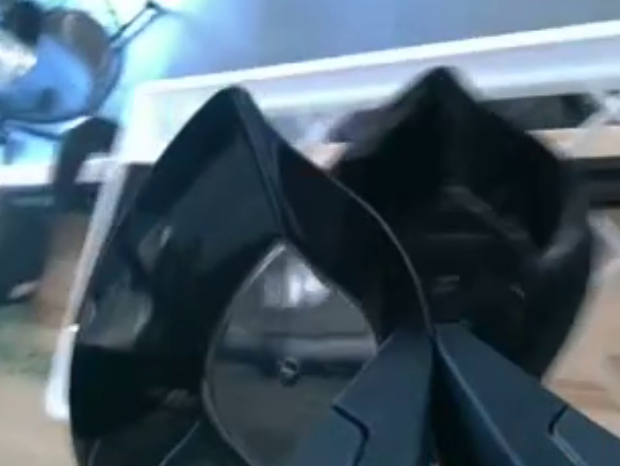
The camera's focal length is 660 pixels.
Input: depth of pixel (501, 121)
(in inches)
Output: About 6.4 inches
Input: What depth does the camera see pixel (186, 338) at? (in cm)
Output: About 16.8 centimetres
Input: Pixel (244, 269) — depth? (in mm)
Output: About 163 millimetres
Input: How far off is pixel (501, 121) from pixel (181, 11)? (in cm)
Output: About 210.3 centimetres
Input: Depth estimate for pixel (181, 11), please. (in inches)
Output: About 82.9 inches
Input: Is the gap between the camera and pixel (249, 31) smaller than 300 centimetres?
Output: Yes
